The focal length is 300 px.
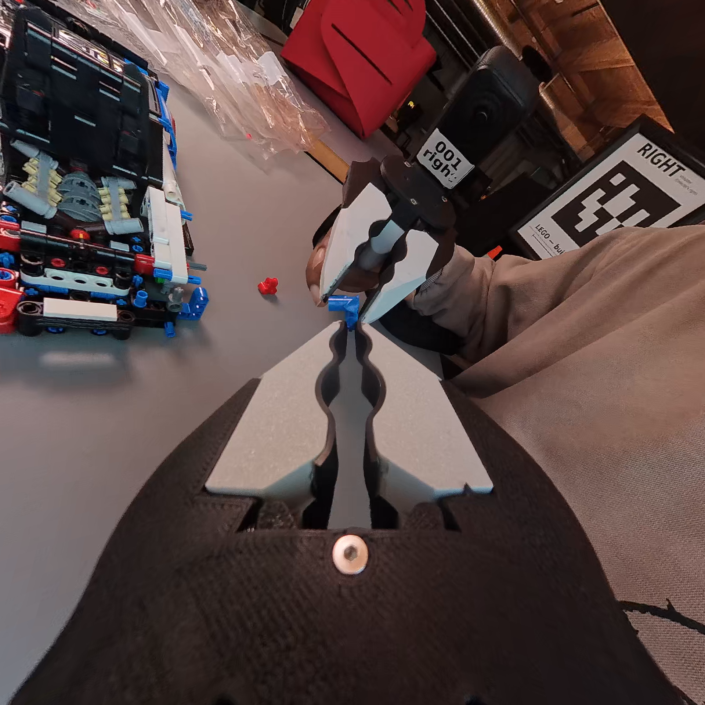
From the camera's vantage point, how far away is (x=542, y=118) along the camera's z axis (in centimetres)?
466.9

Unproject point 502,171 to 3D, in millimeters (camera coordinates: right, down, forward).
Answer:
(2540, -3061, 4996)

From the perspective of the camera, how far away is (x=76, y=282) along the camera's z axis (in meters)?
0.14

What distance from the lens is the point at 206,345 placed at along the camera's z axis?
0.633 ft

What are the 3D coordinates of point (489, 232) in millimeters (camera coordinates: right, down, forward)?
(535, -469, 1154)

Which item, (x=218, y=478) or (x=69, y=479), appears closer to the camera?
(x=218, y=478)

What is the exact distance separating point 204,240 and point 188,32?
355mm

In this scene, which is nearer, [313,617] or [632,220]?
[313,617]

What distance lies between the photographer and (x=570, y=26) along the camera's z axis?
4.05 meters

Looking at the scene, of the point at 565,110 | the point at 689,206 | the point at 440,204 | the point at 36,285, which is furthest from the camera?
the point at 565,110

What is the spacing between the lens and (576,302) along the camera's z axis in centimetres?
31.1

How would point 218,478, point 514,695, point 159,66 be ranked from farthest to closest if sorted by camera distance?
point 159,66, point 218,478, point 514,695

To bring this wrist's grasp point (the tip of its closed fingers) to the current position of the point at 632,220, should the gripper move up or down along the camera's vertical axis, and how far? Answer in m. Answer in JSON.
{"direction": "up", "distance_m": 0.255}

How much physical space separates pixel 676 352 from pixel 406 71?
0.92m

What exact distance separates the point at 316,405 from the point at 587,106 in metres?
6.95

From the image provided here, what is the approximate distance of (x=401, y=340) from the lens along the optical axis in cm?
36.6

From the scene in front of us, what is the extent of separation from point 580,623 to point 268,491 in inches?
2.21

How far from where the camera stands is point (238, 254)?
0.27 m

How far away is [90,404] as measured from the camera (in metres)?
0.14

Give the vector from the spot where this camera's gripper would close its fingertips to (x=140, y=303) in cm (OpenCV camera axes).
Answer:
(-11.5, -1.2, 0.8)

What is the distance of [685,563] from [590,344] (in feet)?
0.54

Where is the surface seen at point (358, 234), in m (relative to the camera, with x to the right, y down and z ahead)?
(0.004, -0.073, 0.182)

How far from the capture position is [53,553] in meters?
0.10

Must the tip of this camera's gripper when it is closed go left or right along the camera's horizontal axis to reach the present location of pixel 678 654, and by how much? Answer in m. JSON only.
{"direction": "right", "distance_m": 0.162}

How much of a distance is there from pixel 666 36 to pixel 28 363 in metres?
4.91

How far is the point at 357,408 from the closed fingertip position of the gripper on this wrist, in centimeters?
11.2

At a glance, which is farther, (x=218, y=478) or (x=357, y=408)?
(x=357, y=408)
